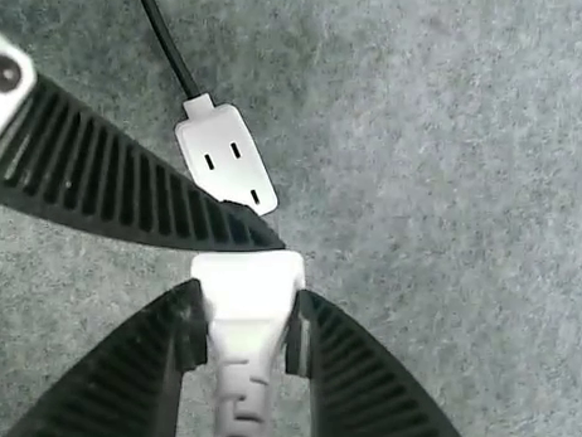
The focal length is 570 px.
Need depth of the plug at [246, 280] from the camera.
~4.9 in
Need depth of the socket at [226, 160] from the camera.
~9.2 in
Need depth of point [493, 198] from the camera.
~11.2 in
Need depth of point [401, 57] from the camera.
~10.1 in
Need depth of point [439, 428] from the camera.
~3.4 in
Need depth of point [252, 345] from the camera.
~4.7 in
